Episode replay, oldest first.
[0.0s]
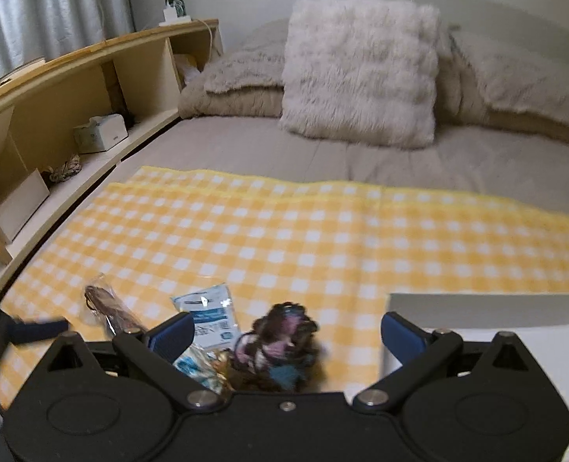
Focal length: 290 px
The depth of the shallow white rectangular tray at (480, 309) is 22 cm.
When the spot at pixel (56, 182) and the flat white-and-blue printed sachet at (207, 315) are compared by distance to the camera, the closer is the flat white-and-blue printed sachet at (207, 315).
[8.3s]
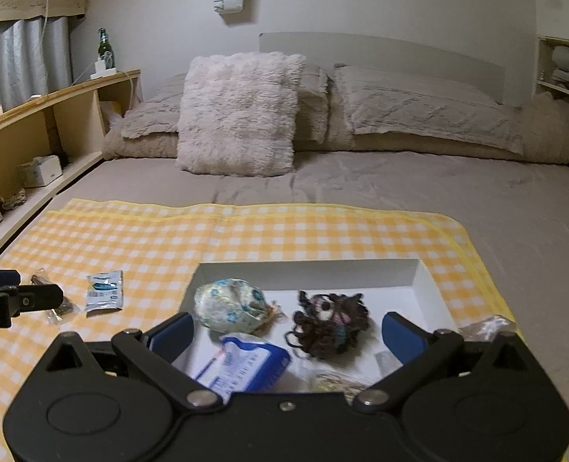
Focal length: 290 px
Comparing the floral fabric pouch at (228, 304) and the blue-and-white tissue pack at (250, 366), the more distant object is the floral fabric pouch.
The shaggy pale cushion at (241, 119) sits 72 cm from the camera.
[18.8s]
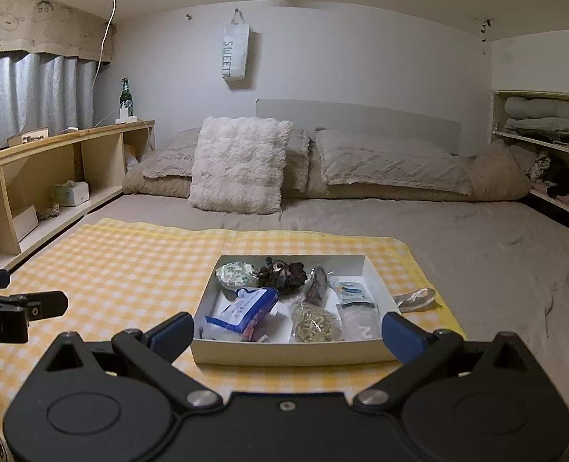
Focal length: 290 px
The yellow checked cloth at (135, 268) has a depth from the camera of 63 cm.
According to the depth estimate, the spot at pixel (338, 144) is 123 cm from the camera.
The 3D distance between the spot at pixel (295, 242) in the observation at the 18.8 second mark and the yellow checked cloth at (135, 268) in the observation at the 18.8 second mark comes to 42 cm.
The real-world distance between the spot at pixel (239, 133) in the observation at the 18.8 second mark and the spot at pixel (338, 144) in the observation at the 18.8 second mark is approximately 45 cm.
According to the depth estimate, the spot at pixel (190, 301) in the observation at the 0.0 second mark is 30 cm from the camera.
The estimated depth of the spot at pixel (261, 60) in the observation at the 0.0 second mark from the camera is 68 cm.
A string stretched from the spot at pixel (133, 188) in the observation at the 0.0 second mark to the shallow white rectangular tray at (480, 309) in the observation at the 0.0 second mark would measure 58 cm.
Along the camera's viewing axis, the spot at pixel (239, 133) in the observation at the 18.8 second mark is 102 cm out.
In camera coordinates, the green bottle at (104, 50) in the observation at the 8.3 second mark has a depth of 94 cm.
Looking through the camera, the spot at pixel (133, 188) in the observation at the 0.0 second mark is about 51 cm away.
